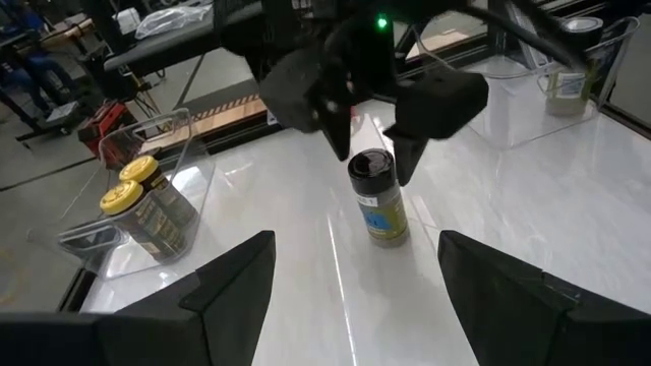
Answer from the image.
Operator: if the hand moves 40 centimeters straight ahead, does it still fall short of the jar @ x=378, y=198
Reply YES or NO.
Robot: NO
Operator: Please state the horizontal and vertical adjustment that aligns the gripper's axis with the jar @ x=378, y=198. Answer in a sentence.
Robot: To line the gripper up with the jar @ x=378, y=198 in its own frame, it should move 3.5 centimeters right and 5.8 centimeters down.
